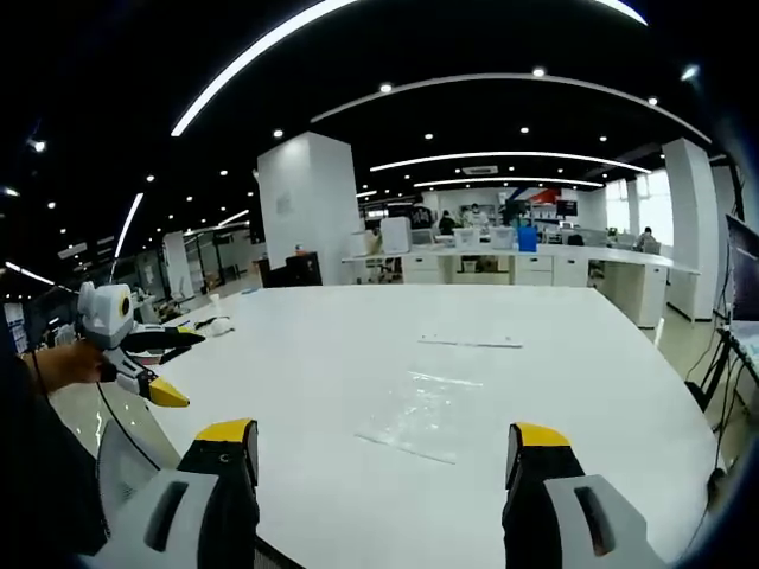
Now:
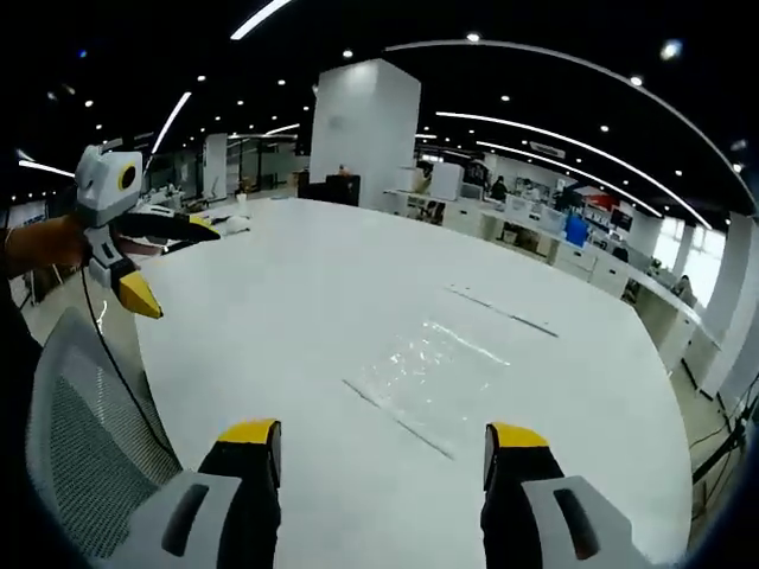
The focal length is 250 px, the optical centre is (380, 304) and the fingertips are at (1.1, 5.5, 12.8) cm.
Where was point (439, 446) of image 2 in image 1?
[445, 458]
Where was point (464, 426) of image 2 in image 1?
[460, 439]
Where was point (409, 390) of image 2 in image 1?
[410, 426]
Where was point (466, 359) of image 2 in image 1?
[451, 391]
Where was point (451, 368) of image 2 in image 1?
[440, 401]
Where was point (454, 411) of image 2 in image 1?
[450, 431]
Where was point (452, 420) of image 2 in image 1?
[449, 438]
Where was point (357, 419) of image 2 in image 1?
[375, 457]
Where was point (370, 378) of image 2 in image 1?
[375, 426]
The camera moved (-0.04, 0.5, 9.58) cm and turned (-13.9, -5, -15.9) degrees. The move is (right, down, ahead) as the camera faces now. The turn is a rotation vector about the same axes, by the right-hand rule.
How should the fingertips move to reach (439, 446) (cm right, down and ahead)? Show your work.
In image 1: (445, 458)
Lens distortion: too large to triangulate
Depth ≈ 23.5 cm
Right of the camera ≈ 6.3 cm
Down from the camera ≈ 15.4 cm
From the fingertips = (right, down, depth) − fingertips = (6.3, 15.4, 23.5) − (1.1, 5.5, 12.8) = (5.2, 9.9, 10.7) cm
Between the fingers? no
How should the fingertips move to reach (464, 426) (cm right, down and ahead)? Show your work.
In image 1: (460, 439)
Lens distortion: too large to triangulate
Depth ≈ 26.0 cm
Right of the camera ≈ 9.9 cm
Down from the camera ≈ 14.5 cm
From the fingertips = (right, down, depth) − fingertips = (9.9, 14.5, 26.0) − (1.1, 5.5, 12.8) = (8.8, 9.0, 13.2) cm
Between the fingers? no
